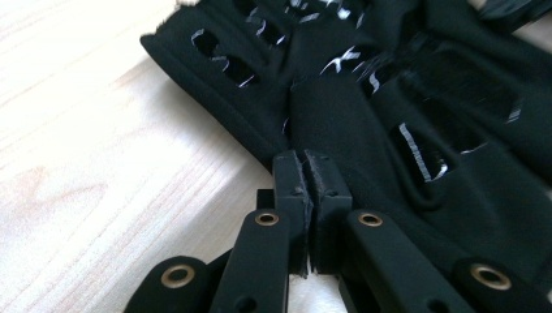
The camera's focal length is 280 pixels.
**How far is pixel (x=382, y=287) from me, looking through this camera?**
53 millimeters.

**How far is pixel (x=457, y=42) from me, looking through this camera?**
171 millimeters.

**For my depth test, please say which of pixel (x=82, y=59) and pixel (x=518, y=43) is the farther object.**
Pixel (x=518, y=43).

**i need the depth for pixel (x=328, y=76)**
141 millimeters.

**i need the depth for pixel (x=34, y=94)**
116 millimeters.

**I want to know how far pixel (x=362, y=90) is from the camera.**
143 millimeters.

